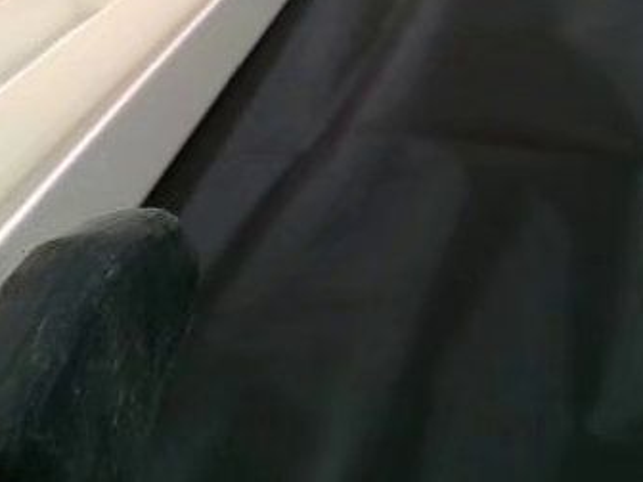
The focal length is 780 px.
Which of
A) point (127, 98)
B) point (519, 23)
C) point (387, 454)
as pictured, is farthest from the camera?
point (519, 23)

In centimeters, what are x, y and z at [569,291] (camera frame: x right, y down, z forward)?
(7.2, 1.5, 22.4)

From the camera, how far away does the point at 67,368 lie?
6.8cm

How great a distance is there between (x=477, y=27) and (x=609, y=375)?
0.792 ft

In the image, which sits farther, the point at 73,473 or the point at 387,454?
the point at 387,454

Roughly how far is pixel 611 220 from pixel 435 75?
128 mm

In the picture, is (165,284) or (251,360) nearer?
(165,284)

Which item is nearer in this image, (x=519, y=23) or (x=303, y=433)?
(x=303, y=433)

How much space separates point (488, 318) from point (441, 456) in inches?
1.85

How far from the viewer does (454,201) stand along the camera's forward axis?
0.266 metres

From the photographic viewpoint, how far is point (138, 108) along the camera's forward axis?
0.269m

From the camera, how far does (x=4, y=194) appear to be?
0.277 metres

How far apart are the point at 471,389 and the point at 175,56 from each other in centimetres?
17.4

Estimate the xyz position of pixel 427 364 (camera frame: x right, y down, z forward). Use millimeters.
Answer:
(28, 33, 210)

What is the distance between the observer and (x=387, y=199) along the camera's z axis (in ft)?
0.888

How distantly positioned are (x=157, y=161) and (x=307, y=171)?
0.055 meters

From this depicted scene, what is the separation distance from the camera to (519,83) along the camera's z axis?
331 millimetres

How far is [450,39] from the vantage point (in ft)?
1.252

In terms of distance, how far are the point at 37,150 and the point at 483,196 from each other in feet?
0.550

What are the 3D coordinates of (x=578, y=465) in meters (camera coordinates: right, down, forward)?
(0.059, 0.052, 0.181)

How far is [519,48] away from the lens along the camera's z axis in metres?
0.363

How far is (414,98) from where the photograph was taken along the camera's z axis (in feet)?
1.078

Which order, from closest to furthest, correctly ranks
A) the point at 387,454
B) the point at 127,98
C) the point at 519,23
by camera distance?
the point at 387,454
the point at 127,98
the point at 519,23
